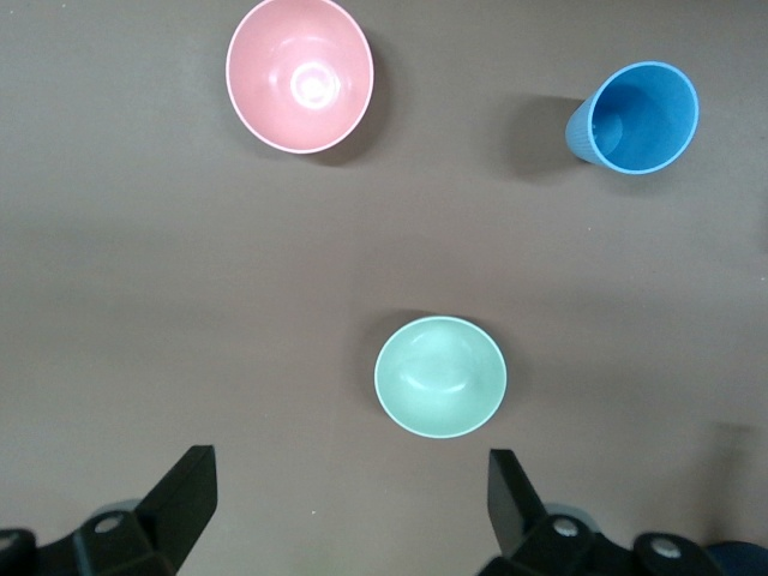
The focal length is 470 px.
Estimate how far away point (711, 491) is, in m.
0.542
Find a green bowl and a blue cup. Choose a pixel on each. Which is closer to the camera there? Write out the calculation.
Green bowl: pixel (442, 376), depth: about 52.7 cm
Blue cup: pixel (633, 117), depth: about 43.0 cm
Comparison: 43.0 < 52.7
Closer to the camera: blue cup
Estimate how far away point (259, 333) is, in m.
0.538
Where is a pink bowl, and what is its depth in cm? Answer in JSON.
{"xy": [301, 73], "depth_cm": 46.0}
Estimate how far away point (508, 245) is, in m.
0.494
